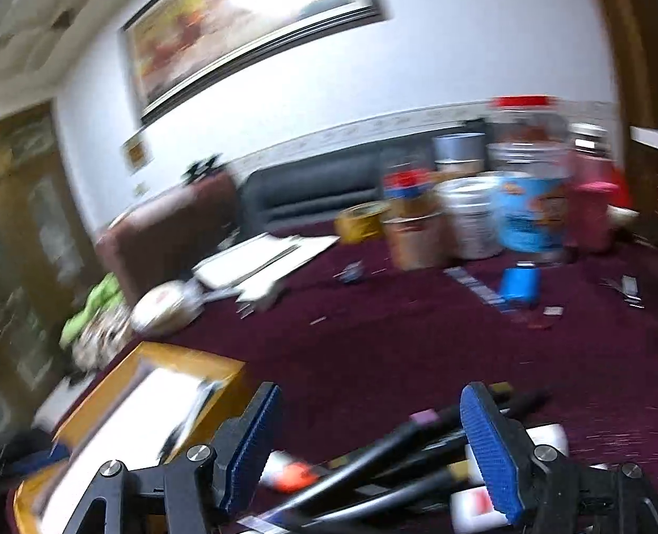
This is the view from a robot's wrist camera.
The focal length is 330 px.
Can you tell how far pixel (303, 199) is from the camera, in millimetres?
The camera is 1624 millimetres from pixel (303, 199).
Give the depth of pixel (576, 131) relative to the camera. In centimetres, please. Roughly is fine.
About 30 centimetres from the camera.
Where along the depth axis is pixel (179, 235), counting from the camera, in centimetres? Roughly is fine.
Close to 152 centimetres.
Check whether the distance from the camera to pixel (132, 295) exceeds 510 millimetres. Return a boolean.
True
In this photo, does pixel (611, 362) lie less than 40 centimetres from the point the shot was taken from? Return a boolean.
True
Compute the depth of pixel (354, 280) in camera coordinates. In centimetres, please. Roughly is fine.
It's 45 centimetres away.
